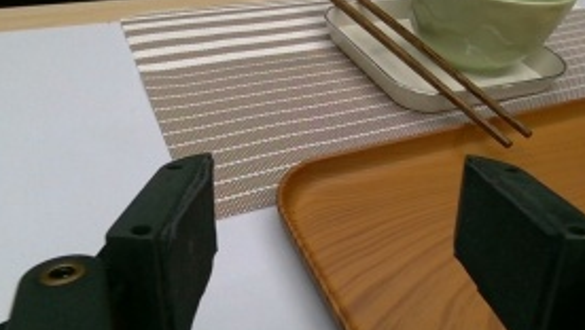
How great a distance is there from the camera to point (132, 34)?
362 mm

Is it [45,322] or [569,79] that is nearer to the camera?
[45,322]

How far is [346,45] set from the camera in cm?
35.1

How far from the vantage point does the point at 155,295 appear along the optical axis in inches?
2.94

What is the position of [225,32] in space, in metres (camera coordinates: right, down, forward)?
(-0.053, -0.106, 0.377)

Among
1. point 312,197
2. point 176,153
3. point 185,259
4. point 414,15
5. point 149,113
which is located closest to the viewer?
point 185,259

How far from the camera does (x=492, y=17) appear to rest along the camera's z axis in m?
0.297

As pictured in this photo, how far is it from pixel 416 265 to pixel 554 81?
21.6 cm

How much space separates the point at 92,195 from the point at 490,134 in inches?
8.47

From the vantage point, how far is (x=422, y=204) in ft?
0.763

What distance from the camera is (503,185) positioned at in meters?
0.092

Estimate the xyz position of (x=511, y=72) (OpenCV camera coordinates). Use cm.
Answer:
(16.9, -7.1, 35.1)

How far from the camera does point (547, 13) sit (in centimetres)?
29.3

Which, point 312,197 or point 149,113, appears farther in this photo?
point 149,113

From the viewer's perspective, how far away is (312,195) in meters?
0.233

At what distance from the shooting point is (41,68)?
31.7 centimetres

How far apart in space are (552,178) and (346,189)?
121mm

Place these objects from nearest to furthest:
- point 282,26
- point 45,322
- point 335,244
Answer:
point 45,322 < point 335,244 < point 282,26

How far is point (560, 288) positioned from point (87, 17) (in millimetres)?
400

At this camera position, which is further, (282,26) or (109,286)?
(282,26)

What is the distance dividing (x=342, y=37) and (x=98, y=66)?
177 mm

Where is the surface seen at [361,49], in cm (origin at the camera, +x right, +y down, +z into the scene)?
(5.0, -8.3, 33.4)
